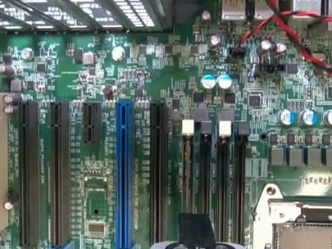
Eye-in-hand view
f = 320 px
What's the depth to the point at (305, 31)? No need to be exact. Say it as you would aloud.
nineteen centimetres

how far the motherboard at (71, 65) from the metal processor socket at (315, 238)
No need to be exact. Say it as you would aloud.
eighteen centimetres

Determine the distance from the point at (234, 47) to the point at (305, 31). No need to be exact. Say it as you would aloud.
five centimetres

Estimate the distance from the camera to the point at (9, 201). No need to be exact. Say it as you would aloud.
twenty centimetres

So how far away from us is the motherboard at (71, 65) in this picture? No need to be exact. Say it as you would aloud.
twenty centimetres

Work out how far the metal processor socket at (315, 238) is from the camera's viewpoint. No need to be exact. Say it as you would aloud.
twenty centimetres

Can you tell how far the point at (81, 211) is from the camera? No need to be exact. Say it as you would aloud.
twenty-one centimetres

